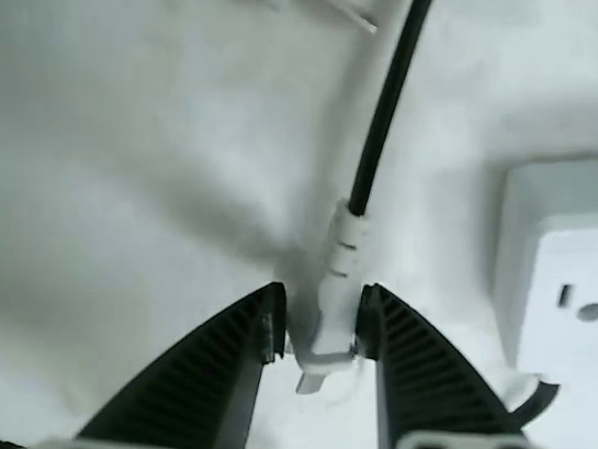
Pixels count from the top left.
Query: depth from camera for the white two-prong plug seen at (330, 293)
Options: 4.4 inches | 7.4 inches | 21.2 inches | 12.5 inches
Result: 4.4 inches
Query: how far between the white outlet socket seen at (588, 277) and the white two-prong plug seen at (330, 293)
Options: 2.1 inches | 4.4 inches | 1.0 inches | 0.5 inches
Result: 2.1 inches
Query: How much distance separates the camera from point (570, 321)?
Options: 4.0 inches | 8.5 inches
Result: 4.0 inches
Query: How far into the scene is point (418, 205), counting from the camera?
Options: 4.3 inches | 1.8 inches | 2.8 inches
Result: 4.3 inches
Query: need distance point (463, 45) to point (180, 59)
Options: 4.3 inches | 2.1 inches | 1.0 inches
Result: 2.1 inches
